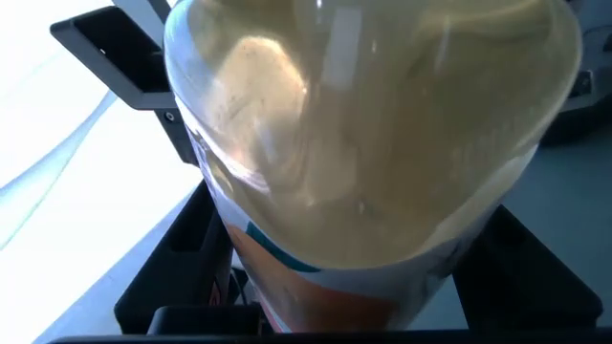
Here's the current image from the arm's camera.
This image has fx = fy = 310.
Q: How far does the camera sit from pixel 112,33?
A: It's about 0.257 m away.
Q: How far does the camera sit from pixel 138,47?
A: It's about 0.268 m away.
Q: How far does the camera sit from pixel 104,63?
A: It's about 0.251 m away.
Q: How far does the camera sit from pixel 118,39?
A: It's about 0.259 m away.
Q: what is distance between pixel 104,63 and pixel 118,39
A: approx 0.025 m
